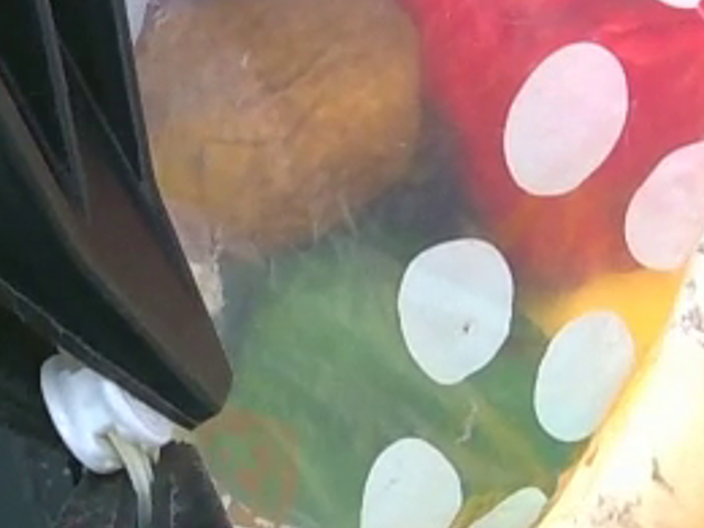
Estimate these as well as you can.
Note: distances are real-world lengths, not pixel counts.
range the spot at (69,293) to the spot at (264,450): 89 millimeters.
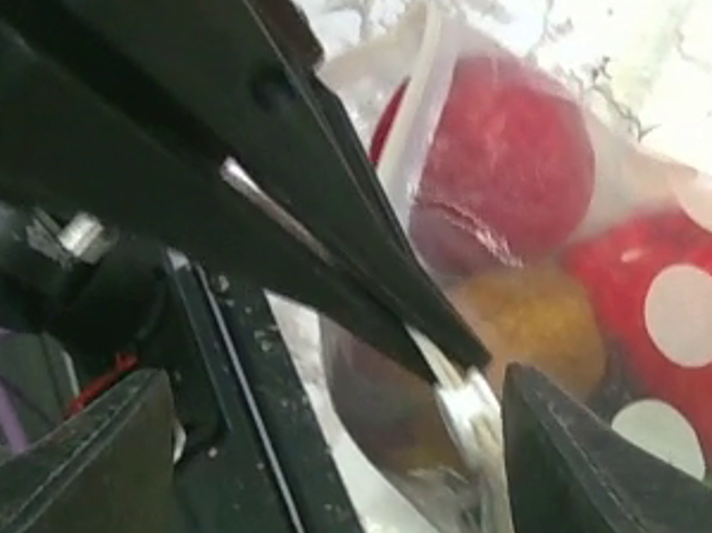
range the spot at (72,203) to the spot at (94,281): 327 millimeters.
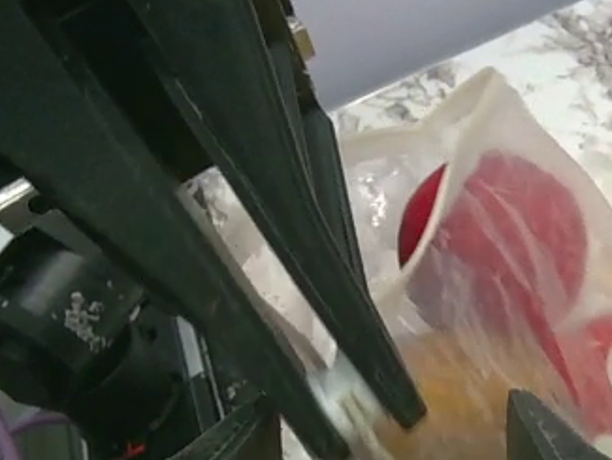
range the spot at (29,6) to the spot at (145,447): 391 millimeters.
